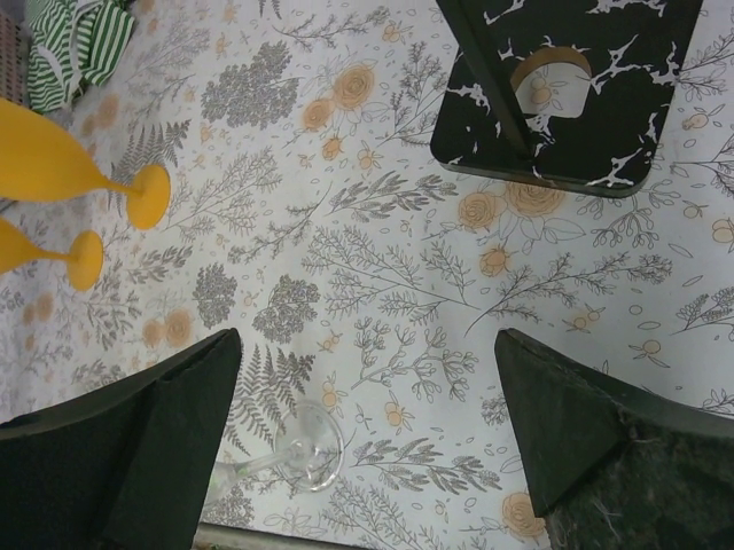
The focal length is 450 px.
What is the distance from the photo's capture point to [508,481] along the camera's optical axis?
0.945ft

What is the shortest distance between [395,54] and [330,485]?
1.147 ft

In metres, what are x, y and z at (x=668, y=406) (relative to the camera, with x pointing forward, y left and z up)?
(0.083, -0.055, -0.024)

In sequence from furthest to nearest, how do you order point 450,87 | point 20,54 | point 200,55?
point 20,54, point 200,55, point 450,87

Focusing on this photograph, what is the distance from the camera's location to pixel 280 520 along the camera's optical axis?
1.208ft

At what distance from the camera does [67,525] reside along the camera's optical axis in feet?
0.222

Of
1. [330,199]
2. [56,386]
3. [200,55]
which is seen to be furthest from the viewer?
[56,386]

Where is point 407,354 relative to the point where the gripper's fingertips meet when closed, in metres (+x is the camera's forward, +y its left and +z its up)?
(0.182, -0.028, -0.036)

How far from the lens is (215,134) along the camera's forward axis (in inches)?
18.11

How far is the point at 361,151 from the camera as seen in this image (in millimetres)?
370

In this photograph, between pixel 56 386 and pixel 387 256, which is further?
pixel 56 386

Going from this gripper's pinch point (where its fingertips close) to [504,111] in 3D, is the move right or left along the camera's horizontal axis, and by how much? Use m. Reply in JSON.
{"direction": "right", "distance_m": 0.069}

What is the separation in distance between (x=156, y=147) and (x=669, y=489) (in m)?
0.556

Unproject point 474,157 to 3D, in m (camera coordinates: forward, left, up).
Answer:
(0.304, -0.070, 0.083)

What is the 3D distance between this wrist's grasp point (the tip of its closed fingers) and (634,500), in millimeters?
91

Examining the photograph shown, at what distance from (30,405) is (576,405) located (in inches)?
27.19

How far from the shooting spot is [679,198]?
261 mm

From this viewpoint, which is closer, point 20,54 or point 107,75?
point 107,75

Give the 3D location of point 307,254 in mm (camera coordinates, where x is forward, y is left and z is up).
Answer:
(385, 54, 22)

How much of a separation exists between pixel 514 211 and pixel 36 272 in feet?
2.050

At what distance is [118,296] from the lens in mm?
506

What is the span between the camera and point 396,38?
36.8 cm

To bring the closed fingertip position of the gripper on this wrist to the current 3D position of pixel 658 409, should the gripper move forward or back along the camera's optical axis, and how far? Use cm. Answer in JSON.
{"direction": "back", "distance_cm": 6.9}

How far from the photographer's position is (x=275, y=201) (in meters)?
0.410

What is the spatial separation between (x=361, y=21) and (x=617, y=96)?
0.747ft

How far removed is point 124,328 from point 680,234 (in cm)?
51.8

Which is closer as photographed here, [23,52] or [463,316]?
[463,316]
